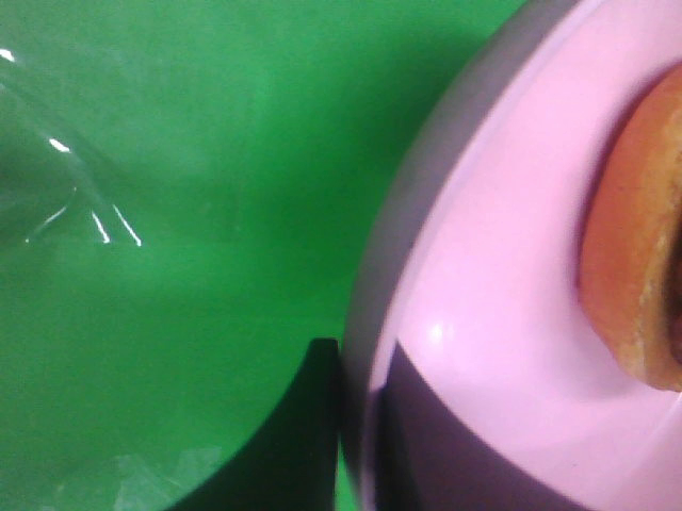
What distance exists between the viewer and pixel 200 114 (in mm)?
166

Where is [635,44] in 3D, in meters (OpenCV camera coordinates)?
(0.062, -0.041, 0.114)

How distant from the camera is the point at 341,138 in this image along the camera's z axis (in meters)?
0.20

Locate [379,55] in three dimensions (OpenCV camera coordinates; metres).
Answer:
(0.014, -0.066, 0.194)

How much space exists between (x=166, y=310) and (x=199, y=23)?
91mm

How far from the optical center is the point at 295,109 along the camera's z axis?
0.18 metres

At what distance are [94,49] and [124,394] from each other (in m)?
0.11

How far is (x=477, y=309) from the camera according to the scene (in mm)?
126

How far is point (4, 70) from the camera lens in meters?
0.14

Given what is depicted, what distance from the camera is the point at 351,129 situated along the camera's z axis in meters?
0.20

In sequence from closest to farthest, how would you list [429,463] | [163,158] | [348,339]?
[429,463] < [348,339] < [163,158]

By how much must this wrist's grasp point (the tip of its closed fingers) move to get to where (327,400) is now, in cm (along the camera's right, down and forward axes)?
(-0.3, -0.4, -3.0)

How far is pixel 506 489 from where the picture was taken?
64 mm

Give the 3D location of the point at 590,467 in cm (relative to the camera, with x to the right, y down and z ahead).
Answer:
(7.4, 6.9, 16.1)

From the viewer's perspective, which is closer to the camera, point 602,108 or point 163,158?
point 602,108

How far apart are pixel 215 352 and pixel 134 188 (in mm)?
67

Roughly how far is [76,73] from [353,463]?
12.3 cm

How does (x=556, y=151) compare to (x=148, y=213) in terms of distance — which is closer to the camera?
(x=556, y=151)

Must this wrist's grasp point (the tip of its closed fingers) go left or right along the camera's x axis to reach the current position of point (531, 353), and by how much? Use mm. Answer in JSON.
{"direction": "right", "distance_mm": 50}

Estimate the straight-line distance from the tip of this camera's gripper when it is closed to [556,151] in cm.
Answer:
7.0

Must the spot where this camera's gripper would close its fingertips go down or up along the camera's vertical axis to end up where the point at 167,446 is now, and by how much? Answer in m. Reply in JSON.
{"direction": "down", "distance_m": 0.045}

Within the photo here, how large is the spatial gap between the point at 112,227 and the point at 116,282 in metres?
0.02

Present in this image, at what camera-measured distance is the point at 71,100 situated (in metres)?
0.15

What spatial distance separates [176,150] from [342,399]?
0.334 feet

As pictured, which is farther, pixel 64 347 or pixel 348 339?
pixel 64 347

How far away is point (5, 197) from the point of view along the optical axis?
5.71 inches

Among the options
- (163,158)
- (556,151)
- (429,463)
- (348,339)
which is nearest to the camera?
(429,463)
